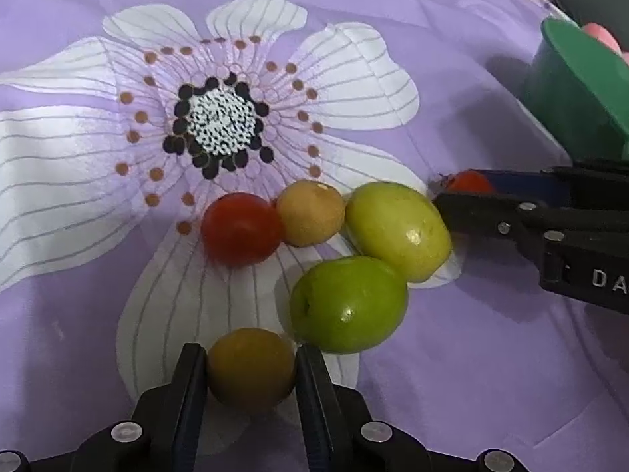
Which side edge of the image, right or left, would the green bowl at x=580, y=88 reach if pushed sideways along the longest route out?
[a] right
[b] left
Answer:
b
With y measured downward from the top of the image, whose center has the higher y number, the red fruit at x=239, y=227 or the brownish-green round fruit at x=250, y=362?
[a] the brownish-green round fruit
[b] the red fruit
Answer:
a
